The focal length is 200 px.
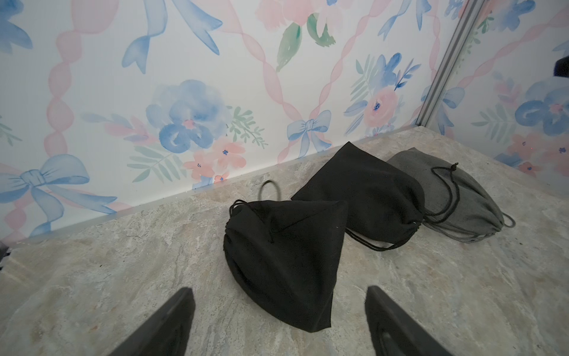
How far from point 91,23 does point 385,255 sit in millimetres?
569

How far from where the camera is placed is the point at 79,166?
1.206 ft

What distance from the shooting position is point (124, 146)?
382 millimetres

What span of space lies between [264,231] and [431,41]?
2.338 feet

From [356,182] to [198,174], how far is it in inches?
14.00

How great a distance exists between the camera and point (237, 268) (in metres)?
0.284

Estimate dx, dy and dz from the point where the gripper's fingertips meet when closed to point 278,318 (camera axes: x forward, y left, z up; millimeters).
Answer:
(165, 2, -118)

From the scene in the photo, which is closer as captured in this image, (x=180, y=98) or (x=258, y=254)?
(x=258, y=254)

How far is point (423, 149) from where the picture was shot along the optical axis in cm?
60.3

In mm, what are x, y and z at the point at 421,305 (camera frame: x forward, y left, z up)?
(291, -207, -170)

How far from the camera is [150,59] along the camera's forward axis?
335 mm

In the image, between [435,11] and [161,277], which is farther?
[435,11]

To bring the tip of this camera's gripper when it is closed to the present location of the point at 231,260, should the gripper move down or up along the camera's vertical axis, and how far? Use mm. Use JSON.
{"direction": "down", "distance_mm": 57}

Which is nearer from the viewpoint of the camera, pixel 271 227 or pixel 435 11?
pixel 271 227

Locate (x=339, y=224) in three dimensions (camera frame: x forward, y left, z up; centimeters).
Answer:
(25.3, -7.5, -5.1)

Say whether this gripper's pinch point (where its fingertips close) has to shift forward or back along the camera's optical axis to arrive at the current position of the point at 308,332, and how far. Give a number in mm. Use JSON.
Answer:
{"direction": "forward", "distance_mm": 170}

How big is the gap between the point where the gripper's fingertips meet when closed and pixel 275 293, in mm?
180

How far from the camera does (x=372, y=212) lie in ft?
1.079

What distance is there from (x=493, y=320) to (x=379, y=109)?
540 millimetres

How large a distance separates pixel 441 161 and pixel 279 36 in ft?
1.397

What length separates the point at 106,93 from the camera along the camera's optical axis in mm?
333

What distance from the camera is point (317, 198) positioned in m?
0.394

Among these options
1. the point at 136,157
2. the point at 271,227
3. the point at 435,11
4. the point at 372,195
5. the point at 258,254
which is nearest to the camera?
the point at 258,254

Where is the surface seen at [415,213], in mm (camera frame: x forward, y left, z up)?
(320, -217, -48)

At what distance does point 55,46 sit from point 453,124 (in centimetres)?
101.2

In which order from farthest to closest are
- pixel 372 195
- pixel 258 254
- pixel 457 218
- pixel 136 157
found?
1. pixel 136 157
2. pixel 457 218
3. pixel 372 195
4. pixel 258 254

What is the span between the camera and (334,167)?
40.9 centimetres
